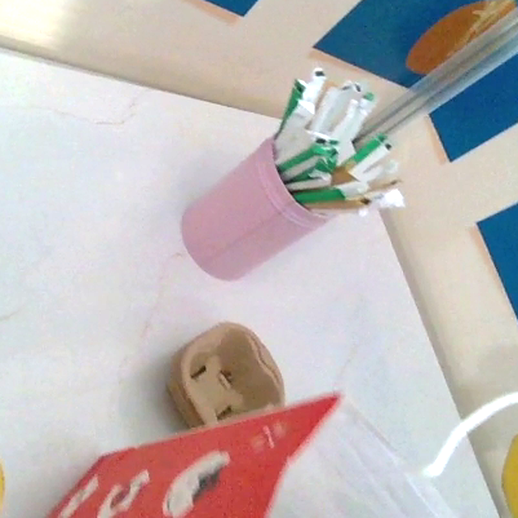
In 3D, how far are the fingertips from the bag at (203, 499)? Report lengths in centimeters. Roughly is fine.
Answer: Distance is 15cm.
